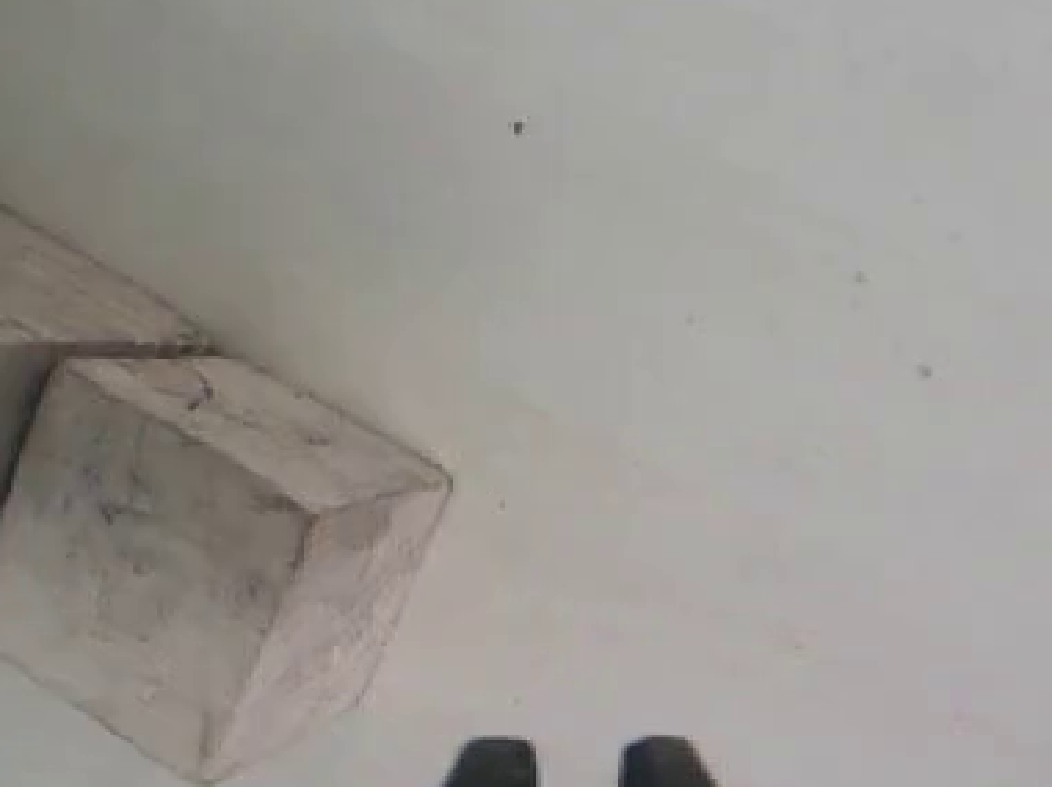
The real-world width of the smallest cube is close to 0.055 meters.
